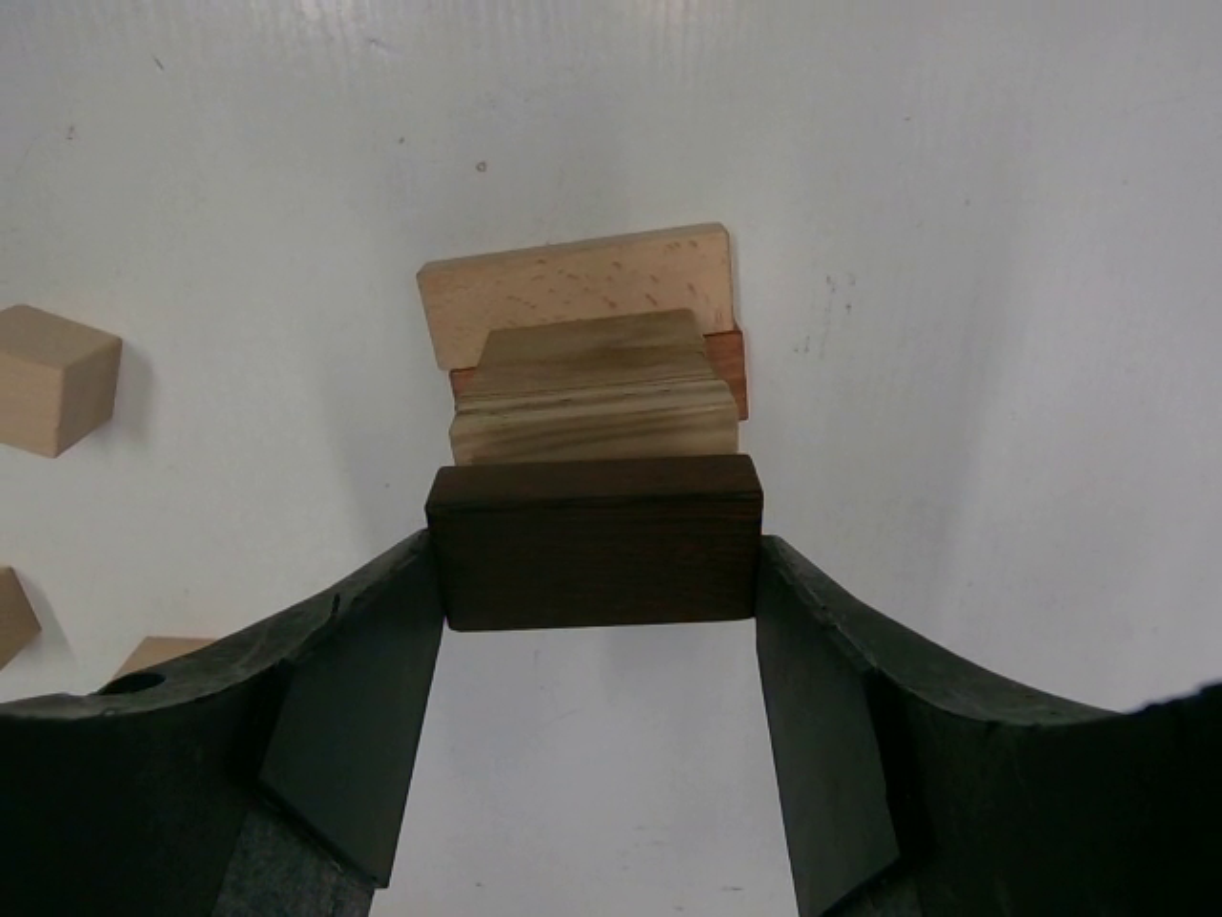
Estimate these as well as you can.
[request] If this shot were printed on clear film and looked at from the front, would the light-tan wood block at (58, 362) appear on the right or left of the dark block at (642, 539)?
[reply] Left.
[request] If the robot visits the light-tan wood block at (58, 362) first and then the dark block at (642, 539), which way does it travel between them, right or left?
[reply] Right.
